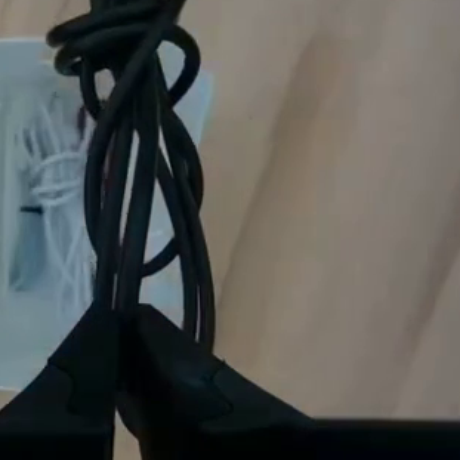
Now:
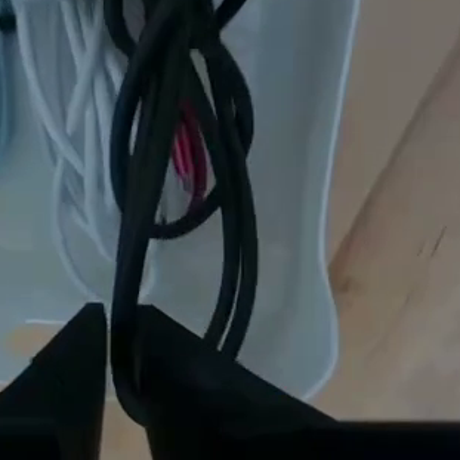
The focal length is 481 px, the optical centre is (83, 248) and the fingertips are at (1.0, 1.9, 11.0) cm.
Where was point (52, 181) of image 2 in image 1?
[58, 289]
